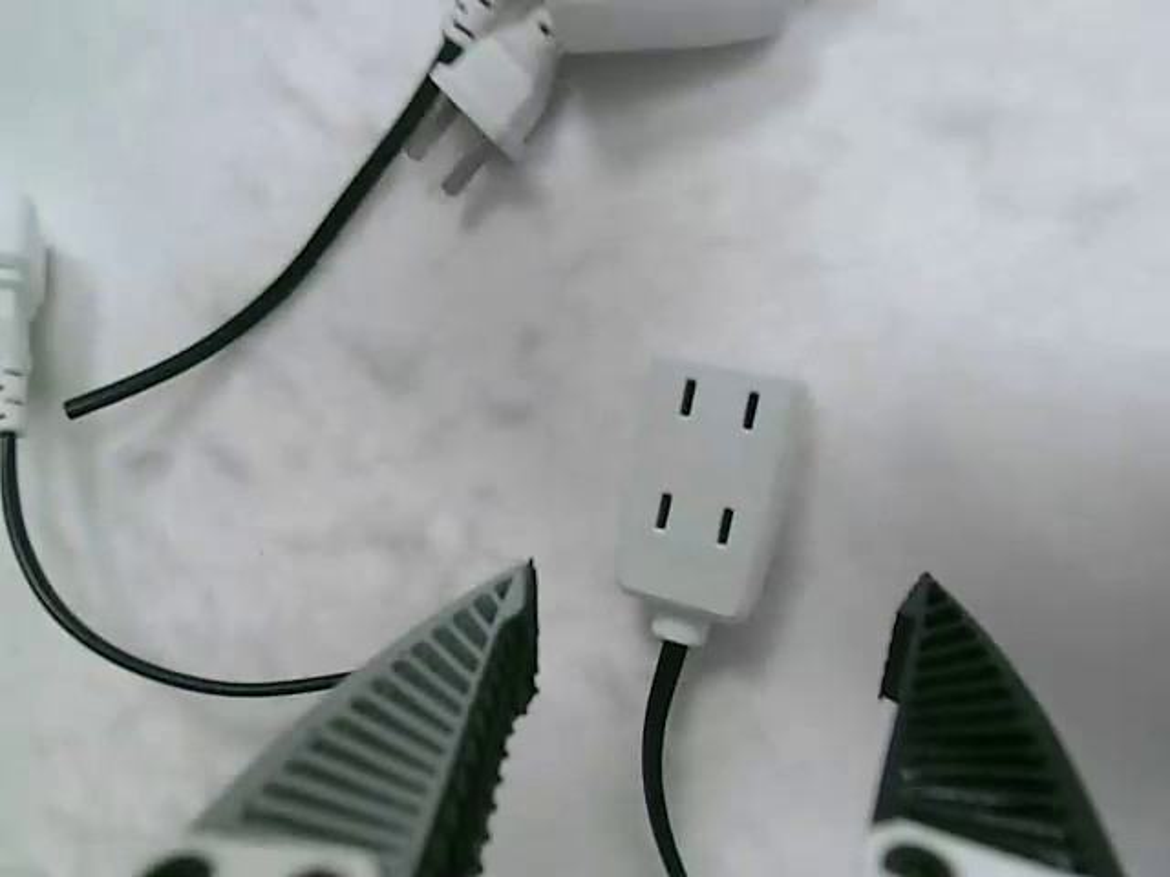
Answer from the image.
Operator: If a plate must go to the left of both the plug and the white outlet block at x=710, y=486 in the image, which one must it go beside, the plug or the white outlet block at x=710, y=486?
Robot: the plug
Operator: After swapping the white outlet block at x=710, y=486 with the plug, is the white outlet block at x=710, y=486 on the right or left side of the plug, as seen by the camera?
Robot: left
